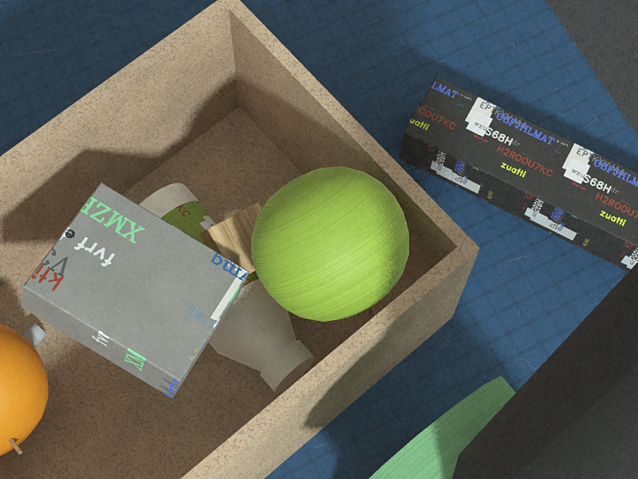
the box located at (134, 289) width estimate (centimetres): 9.1
